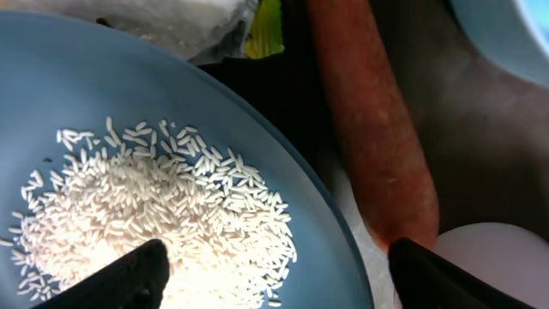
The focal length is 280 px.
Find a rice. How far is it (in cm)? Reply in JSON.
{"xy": [132, 197], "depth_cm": 12.0}
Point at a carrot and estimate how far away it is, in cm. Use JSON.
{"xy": [391, 181], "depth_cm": 9.3}
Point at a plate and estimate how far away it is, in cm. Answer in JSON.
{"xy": [84, 74], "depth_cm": 9.5}
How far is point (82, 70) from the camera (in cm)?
9.3
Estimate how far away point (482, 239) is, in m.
0.12
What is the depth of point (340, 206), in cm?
12.5
